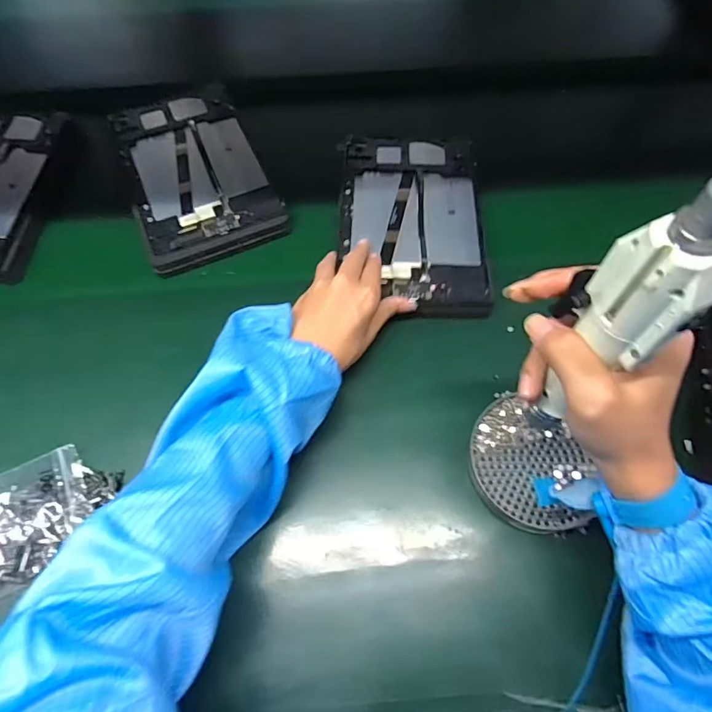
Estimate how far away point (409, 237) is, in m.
0.509
